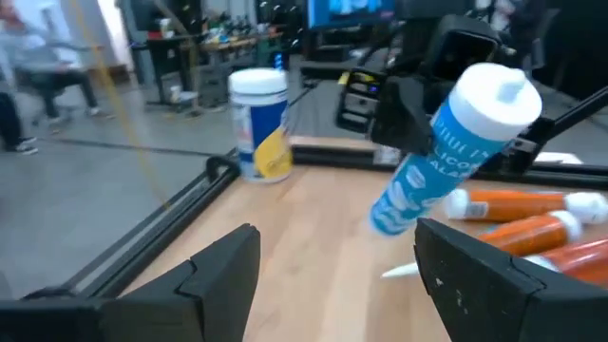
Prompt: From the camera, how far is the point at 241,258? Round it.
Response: Approximately 8 cm.

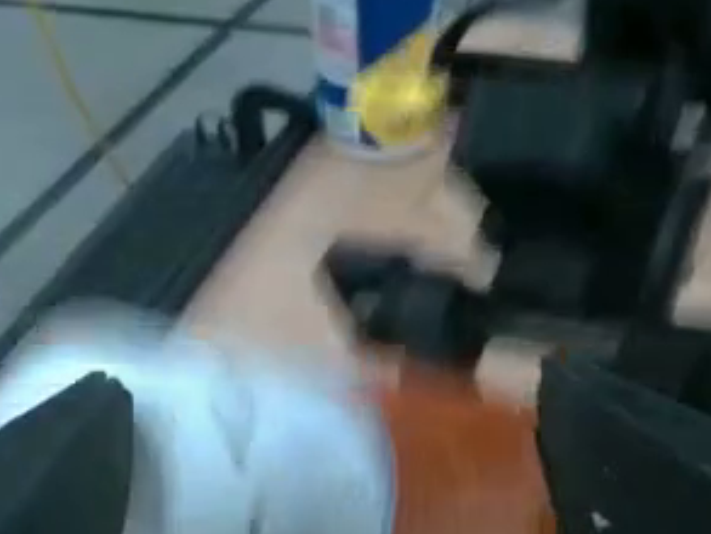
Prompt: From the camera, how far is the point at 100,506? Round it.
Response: Approximately 9 cm.

